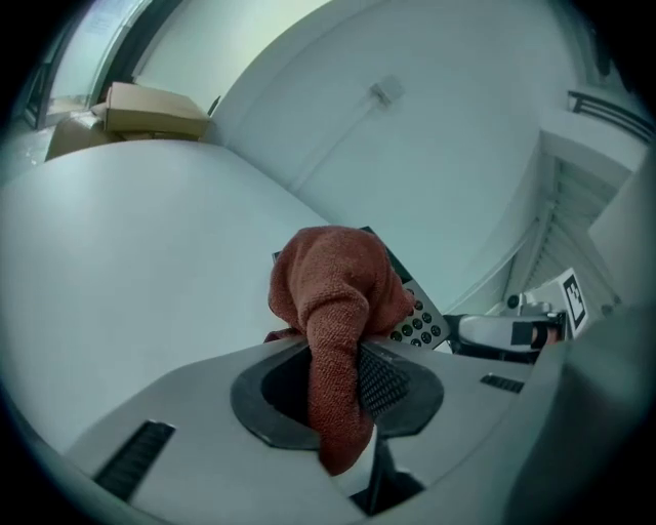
[request] the depth at the red-brown cloth at (338, 288)? Give it in cm.
[reply] 9.0 centimetres
[request] Camera distance of pixel (278, 122)? Give it in cm.
[reply] 36.8 centimetres
[request] How far apart are the red-brown cloth at (338, 288) and pixel (418, 178) in real space, point to point? Give it in cm.
[reply] 69.6 centimetres
[request] Range to pixel (427, 229)? Give it in cm.
[reply] 72.8 centimetres
